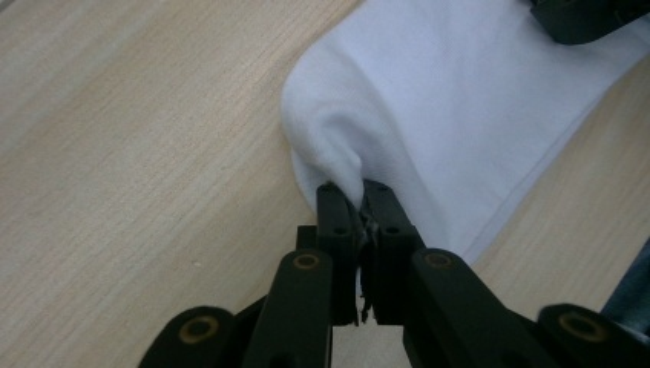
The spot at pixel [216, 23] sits 11.1 centimetres from the camera.
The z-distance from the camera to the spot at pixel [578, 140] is 13.4 centimetres.
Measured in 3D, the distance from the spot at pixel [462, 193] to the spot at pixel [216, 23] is 10.4 centimetres.
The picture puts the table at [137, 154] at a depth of 10.4 centimetres.
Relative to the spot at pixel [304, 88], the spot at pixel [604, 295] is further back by 3.8 centimetres.
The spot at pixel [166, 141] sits 10.5 centimetres from the camera.
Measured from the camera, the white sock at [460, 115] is 12.4 centimetres away.
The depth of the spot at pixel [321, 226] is 8.1 centimetres.
